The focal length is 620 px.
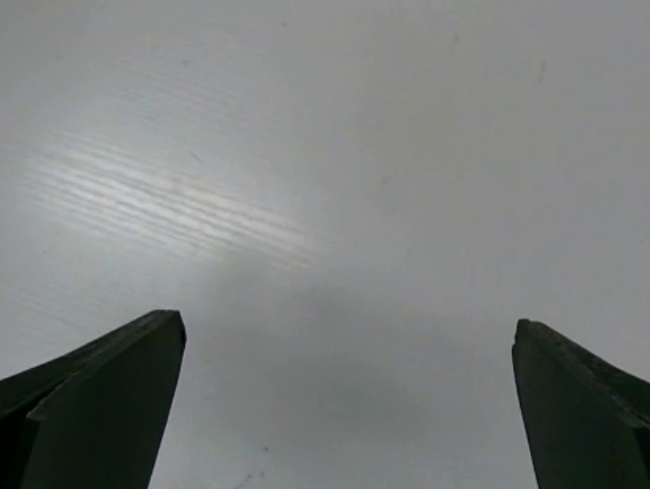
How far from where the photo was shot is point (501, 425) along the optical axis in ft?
1.30

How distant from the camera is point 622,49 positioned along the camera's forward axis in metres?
0.42

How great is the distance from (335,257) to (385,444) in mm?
123

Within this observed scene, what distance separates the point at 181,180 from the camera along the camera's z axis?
0.38 m

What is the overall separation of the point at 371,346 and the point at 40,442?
309mm

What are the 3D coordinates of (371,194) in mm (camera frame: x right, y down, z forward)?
(30, -32, 391)

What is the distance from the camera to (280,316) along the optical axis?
0.38 m

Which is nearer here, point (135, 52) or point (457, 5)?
point (135, 52)

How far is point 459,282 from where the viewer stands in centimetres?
39.7

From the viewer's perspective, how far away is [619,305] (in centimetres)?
41.1

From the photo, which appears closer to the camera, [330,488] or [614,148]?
[330,488]

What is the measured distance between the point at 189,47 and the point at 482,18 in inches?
7.47

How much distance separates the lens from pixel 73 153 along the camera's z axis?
0.37 m

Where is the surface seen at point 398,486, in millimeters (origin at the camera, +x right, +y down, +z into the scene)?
(47, 155, 388)

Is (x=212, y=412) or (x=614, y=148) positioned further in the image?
(x=614, y=148)

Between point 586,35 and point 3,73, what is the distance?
0.37 metres

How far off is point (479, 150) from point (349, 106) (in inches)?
3.55

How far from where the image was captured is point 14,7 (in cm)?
36.7

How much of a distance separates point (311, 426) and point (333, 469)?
3.1 centimetres

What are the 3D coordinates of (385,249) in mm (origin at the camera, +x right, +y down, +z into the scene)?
(39, 3, 391)

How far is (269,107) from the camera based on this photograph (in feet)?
1.26
